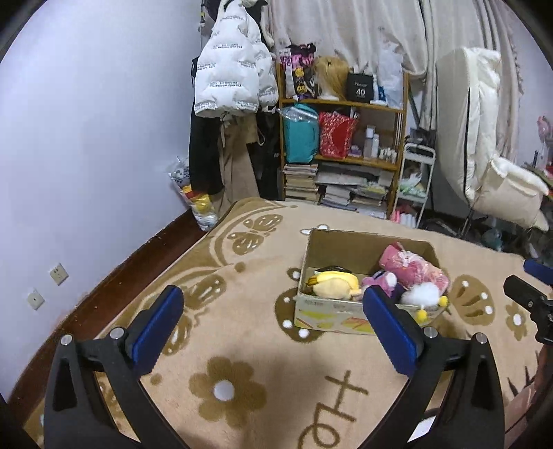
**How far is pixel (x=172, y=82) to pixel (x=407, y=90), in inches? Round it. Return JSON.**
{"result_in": 50}

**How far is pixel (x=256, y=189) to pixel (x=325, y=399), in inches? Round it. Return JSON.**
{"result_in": 45}

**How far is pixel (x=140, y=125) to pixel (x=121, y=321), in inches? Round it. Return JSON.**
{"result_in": 38}

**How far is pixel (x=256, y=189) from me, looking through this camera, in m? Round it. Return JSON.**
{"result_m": 1.24}

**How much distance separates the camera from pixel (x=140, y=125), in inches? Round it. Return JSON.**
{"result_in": 34}

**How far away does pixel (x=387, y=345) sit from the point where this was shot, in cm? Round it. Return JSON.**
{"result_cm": 7}

